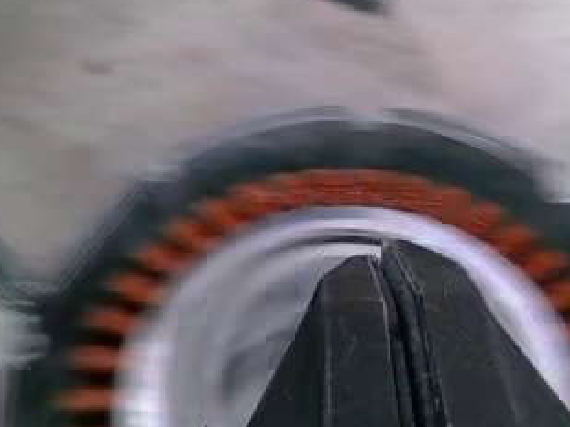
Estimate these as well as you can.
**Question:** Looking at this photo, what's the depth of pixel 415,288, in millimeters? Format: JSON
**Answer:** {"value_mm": 85}

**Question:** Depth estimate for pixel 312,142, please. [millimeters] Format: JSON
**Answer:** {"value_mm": 122}

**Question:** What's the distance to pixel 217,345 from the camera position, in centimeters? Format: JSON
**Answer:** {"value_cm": 10.9}

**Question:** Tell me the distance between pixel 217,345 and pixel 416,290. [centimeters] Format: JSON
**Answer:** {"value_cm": 3.8}

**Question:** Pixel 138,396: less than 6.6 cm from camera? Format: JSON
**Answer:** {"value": false}

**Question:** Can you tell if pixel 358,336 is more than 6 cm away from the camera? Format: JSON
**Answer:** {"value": true}

